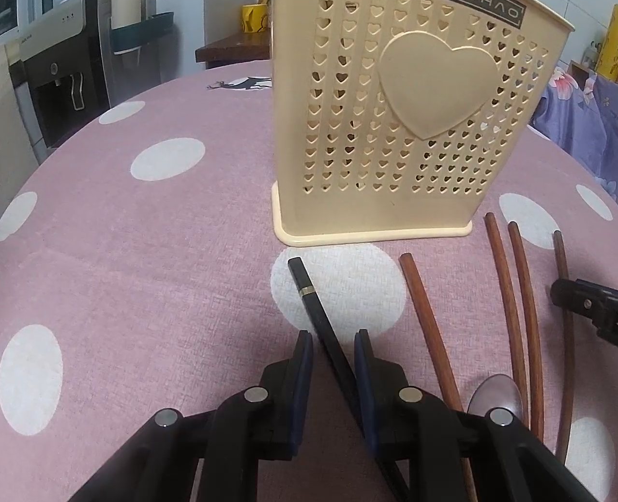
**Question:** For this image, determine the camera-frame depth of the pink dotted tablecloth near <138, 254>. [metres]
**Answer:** About 0.159 meters

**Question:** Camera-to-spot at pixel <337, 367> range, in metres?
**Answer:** About 0.121 meters

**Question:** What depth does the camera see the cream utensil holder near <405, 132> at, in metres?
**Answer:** About 0.119 meters

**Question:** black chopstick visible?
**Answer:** Yep

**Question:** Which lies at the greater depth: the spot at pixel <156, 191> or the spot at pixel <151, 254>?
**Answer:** The spot at pixel <156, 191>

